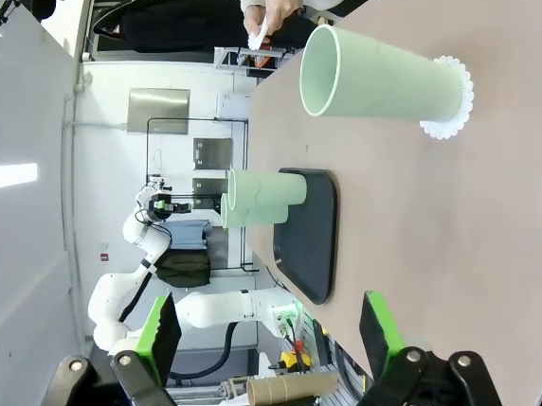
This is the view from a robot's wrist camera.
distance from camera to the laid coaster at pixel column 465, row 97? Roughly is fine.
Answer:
0.3 meters.
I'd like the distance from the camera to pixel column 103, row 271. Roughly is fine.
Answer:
4.1 meters.
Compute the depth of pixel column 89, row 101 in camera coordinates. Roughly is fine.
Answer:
3.9 meters.
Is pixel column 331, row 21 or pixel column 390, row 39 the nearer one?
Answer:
Pixel column 390, row 39.
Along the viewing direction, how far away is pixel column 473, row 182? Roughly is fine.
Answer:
0.3 meters.
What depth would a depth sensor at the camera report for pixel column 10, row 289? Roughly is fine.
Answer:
2.2 meters.
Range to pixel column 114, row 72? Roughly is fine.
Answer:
3.9 meters.
